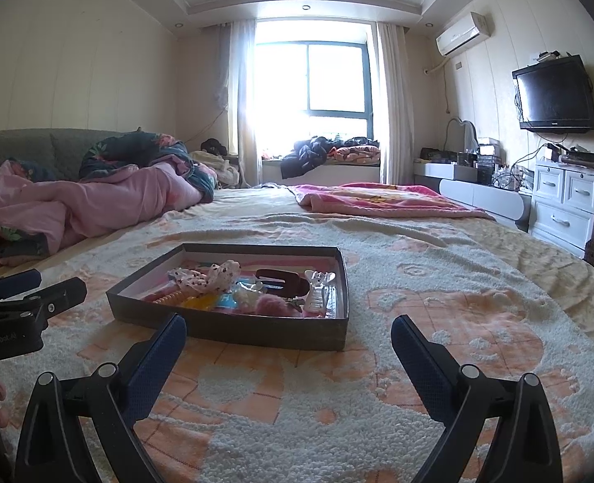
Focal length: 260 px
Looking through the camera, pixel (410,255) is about 48.3 centimeters away.
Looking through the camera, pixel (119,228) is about 76.9 centimeters away.
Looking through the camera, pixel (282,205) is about 106.2 centimeters away.
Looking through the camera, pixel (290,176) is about 289.0 centimeters away.
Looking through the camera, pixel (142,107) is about 199.7 centimeters away.
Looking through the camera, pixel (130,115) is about 184.2 centimeters away.
